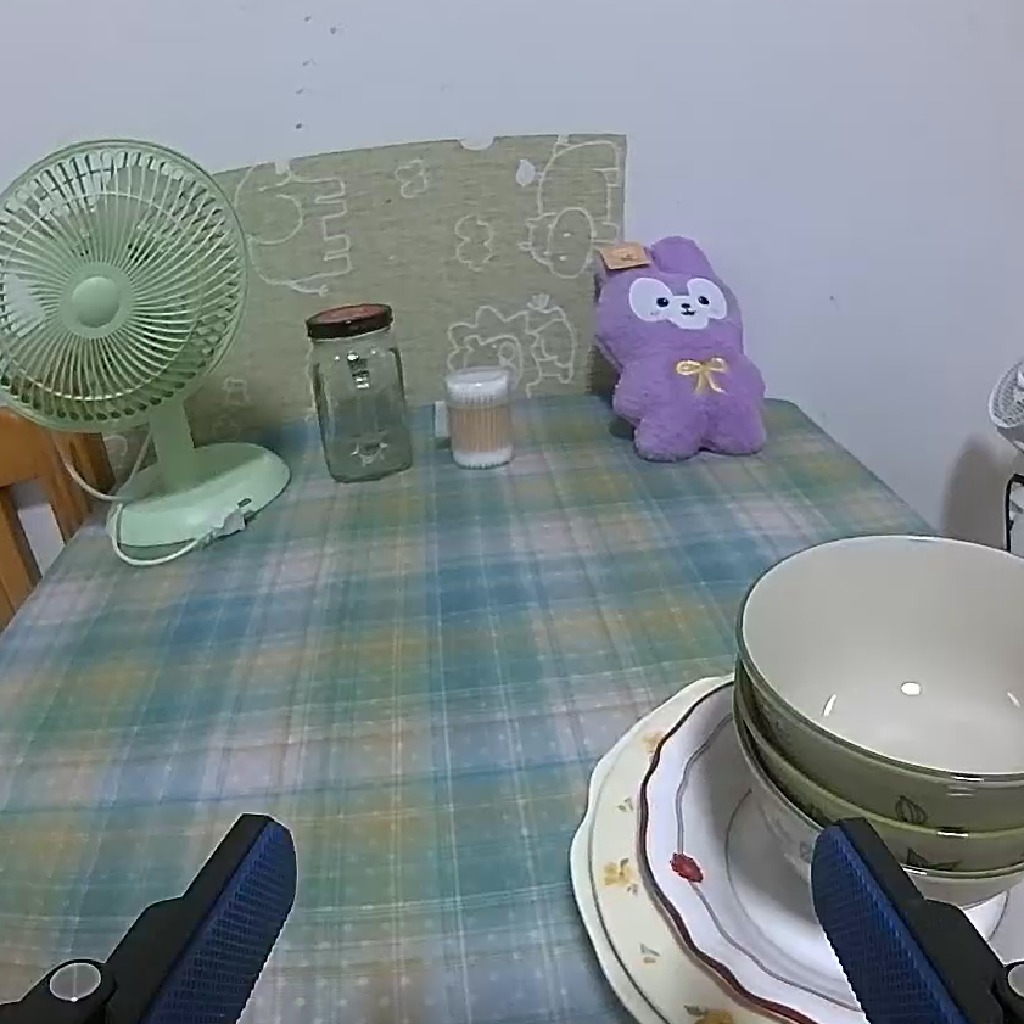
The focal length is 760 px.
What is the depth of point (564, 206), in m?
0.627
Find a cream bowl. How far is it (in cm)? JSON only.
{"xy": [938, 682], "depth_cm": 23.8}
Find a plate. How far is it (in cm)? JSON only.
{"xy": [736, 896], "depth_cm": 24.6}
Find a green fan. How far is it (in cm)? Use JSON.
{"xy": [106, 264], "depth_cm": 38.4}
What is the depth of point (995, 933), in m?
0.218
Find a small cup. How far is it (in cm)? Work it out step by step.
Position in the image: (479, 396)
Endpoints: (477, 368), (480, 467)
Size in the image = √((480 - 477)² + (467 - 368)²) = 99 px
True size ≈ 8.3 cm
Distance from the camera = focal length · true size / size in the image = 760 · 8.3 / 99 = 63.7 cm
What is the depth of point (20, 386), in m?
0.415
